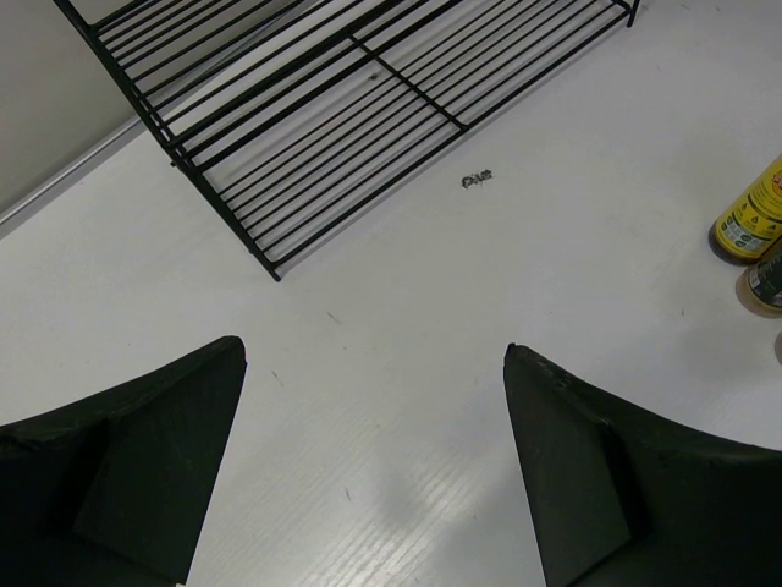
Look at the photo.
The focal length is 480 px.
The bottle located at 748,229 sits 31.8 cm from the gripper's fingertips.
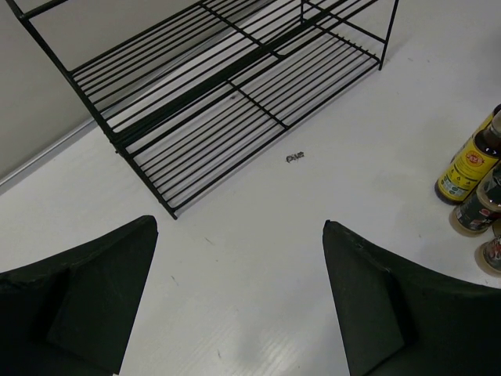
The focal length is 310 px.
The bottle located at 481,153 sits 30.0 cm from the gripper's fingertips.
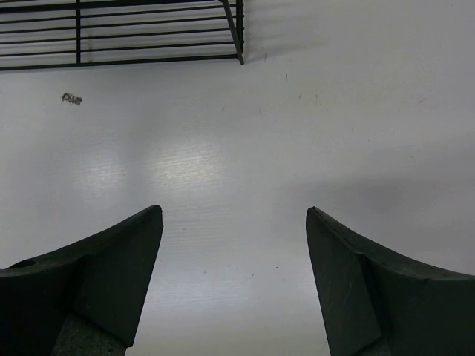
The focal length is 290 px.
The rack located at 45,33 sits 40.9 cm from the gripper's fingertips.
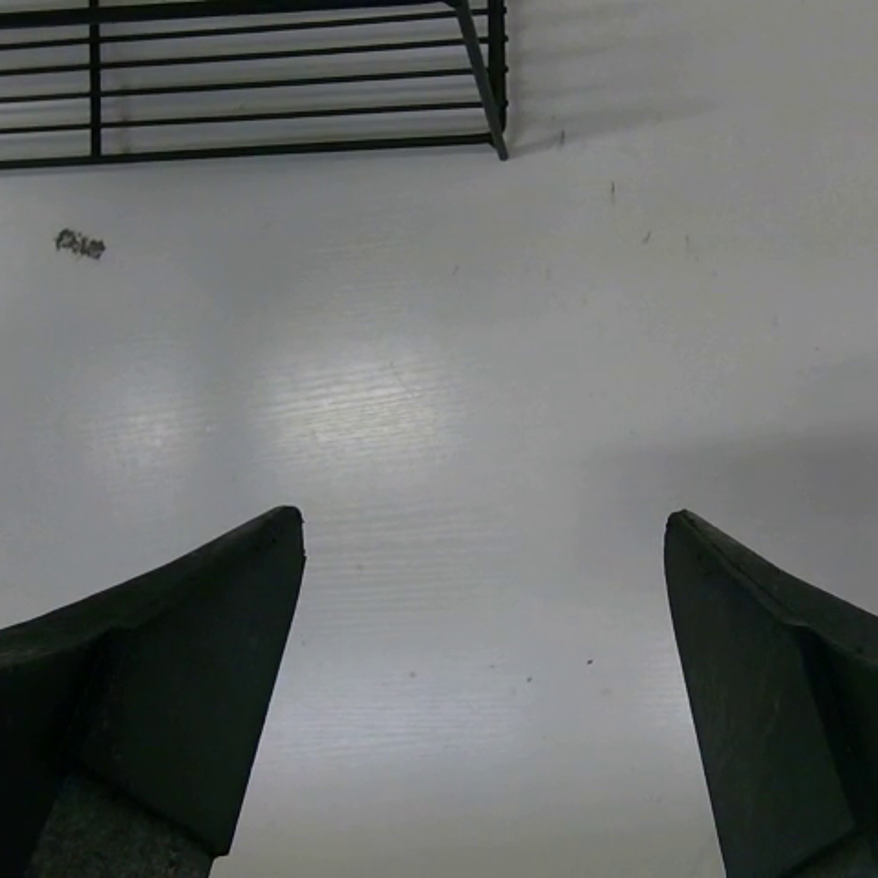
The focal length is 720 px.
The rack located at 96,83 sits 36.9 cm from the gripper's fingertips.
